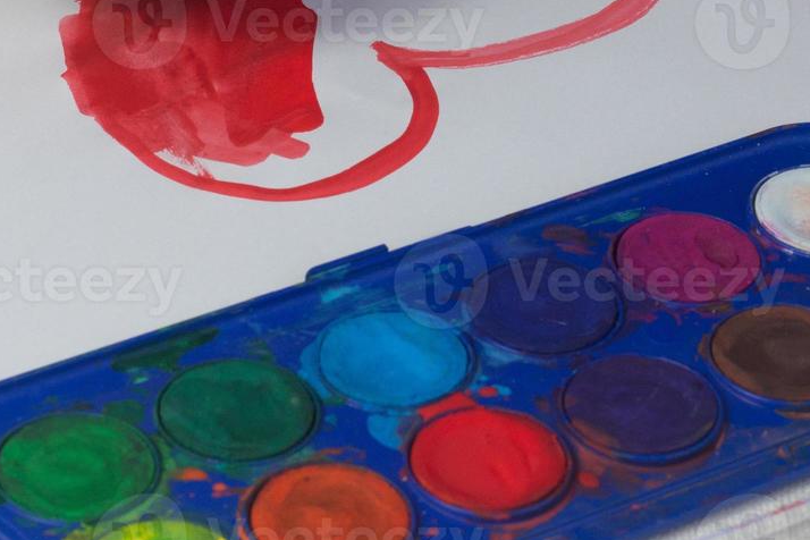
The longest side of the magenta paint pan seen at (686,258) is approximately 29 mm.
